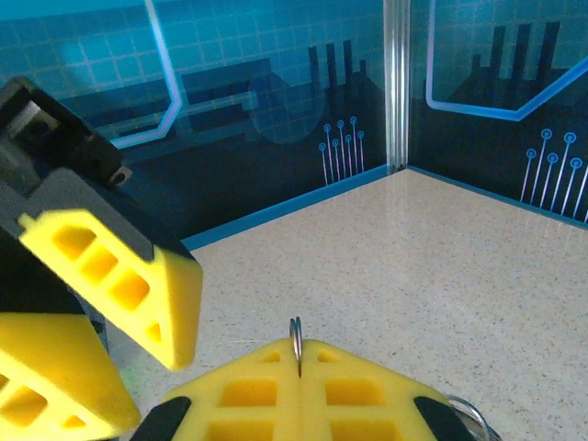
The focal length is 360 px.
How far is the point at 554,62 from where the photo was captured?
1.853 feet

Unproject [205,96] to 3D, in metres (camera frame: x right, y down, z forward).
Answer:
(-0.167, -0.236, 0.664)

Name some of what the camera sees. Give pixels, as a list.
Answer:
- thin metal keyring [296,333]

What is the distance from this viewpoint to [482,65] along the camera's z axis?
2.188 feet

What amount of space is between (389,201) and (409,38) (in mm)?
371

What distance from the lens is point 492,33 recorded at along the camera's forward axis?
0.63m

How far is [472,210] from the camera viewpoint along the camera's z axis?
66.3cm

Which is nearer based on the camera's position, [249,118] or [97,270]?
[97,270]

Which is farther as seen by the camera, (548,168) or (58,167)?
(548,168)

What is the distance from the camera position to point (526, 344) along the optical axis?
39.7 centimetres

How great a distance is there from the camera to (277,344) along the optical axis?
86mm

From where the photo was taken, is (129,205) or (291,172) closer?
(129,205)

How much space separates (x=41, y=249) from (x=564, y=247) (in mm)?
644

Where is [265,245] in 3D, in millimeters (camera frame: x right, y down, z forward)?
(-55, 39, 655)

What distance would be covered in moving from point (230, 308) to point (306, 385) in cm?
47.1

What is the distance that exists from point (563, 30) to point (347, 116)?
1.346ft

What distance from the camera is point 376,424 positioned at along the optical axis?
58 millimetres

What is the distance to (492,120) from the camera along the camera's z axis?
68.6 cm
